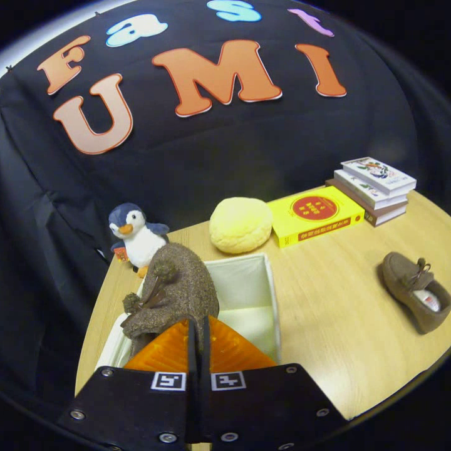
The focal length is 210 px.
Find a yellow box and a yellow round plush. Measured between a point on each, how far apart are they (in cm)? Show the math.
Yellow box: at (314, 215), depth ~ 49.0 cm
Yellow round plush: at (240, 224), depth ~ 46.3 cm
Difference across the image ~ 21.7 cm
Depth difference = 49.0 - 46.3 = 2.7 cm
Distance = sqrt(difference across the image**2 + depth difference**2) = sqrt(21.7**2 + 2.7**2) = 21.9 cm
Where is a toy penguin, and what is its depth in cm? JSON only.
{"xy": [136, 237], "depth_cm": 53.1}
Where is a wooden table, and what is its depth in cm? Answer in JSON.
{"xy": [344, 339], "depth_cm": 23.0}
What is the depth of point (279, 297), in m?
0.367
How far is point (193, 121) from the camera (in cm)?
56.6
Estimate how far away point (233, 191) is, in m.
0.726
